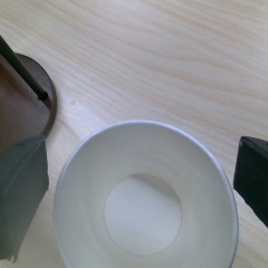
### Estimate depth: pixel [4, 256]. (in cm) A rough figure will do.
I'd say 7 centimetres.

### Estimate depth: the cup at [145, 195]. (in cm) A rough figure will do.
I'd say 17 centimetres.

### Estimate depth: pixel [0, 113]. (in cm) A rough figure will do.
I'd say 19 centimetres.

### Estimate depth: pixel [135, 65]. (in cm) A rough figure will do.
I'd say 21 centimetres.

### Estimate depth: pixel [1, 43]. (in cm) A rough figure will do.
I'd say 13 centimetres.

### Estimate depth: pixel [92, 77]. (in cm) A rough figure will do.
I'd say 21 centimetres.

